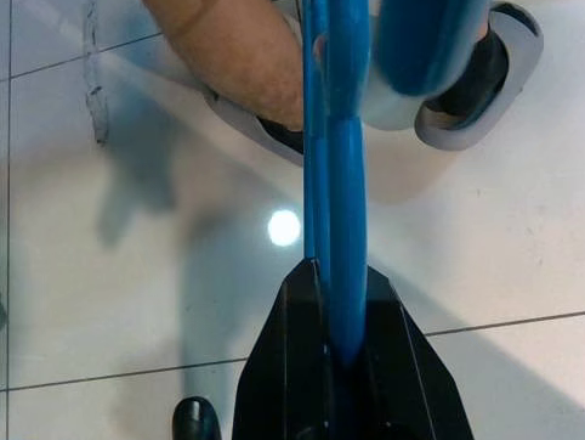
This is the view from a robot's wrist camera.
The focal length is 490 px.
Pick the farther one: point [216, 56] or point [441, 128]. point [441, 128]
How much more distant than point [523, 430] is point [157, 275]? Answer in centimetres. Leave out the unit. 15.3
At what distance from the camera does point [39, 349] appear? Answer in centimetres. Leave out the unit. 79.9
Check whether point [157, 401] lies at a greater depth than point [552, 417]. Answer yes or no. Yes
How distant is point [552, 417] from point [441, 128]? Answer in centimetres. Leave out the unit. 38.4
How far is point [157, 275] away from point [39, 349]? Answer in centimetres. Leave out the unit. 23.7
